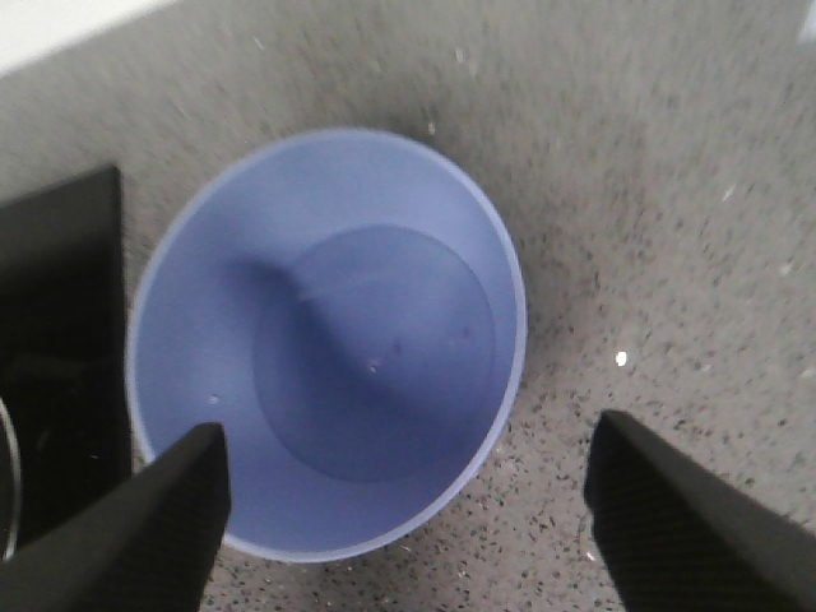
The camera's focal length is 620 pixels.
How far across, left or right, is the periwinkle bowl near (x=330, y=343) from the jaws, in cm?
My estimate is 3.6 centimetres left.
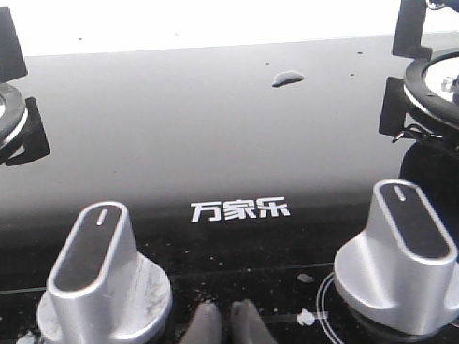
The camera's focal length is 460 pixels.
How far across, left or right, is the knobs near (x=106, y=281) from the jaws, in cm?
My estimate is 3.3 centimetres left.
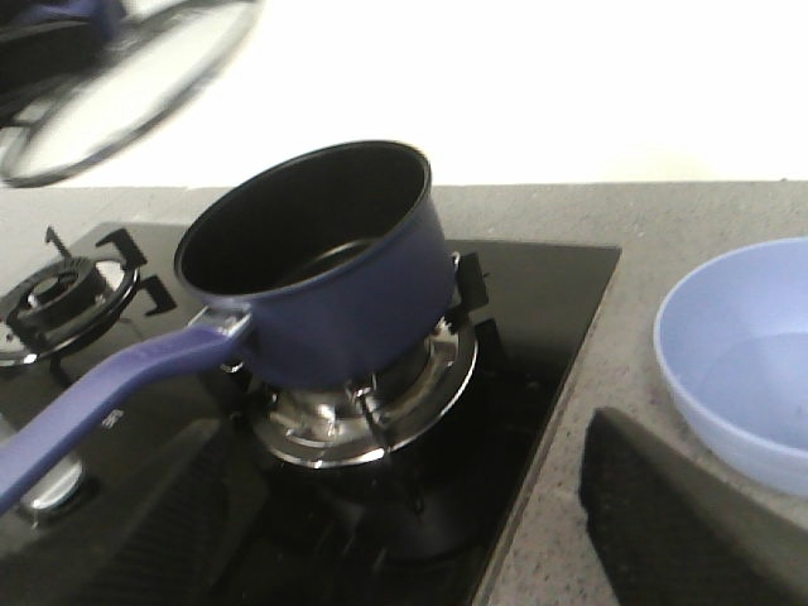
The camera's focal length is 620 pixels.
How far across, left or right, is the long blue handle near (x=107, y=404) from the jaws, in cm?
My estimate is 12.6 centimetres left.
